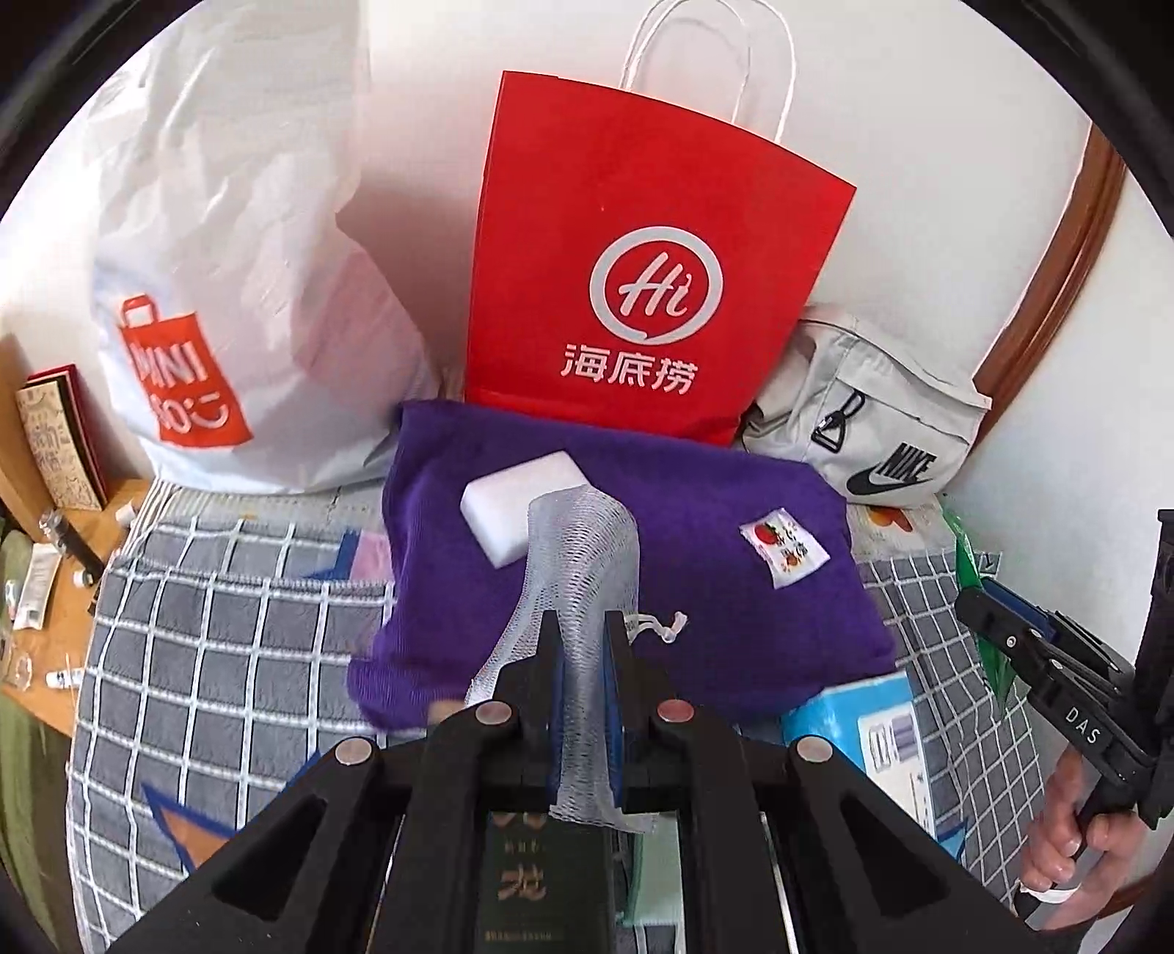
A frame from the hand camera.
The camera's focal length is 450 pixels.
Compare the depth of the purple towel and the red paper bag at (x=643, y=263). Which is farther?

purple towel

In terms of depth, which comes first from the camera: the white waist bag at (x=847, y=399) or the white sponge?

white sponge

